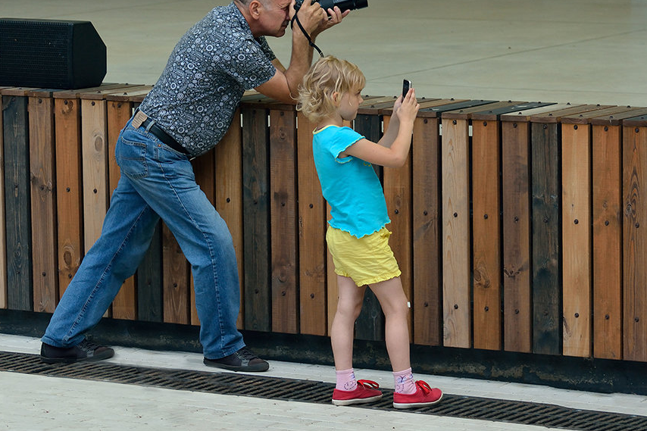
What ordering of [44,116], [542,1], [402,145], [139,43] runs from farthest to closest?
1. [542,1]
2. [139,43]
3. [44,116]
4. [402,145]

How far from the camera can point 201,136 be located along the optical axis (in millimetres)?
11724

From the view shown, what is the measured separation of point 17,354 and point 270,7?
2117mm

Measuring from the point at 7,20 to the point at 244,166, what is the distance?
163 cm

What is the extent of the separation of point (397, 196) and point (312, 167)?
0.42 metres

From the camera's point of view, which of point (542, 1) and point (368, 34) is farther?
point (542, 1)

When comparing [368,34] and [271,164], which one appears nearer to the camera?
[271,164]

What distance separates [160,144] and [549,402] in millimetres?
1877

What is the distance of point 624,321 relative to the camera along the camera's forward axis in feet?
36.2

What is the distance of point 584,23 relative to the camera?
29.7m

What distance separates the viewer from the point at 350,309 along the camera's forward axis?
11.1 m

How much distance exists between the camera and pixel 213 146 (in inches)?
471

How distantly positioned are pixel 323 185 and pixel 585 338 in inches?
46.4

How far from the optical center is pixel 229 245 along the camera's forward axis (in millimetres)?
11741

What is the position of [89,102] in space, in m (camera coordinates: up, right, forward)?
(0.49, -1.01, 12.57)

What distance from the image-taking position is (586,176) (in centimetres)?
1096

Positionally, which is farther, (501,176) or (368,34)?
(368,34)

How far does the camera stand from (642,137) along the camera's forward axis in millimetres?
10758

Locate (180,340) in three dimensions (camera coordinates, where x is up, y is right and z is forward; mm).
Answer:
(-545, -622, 12747)

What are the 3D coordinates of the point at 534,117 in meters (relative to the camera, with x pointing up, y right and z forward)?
(0.37, 0.80, 11.06)

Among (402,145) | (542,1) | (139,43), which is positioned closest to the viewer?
(402,145)

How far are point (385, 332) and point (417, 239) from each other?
0.39 m

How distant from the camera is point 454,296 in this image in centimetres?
1159
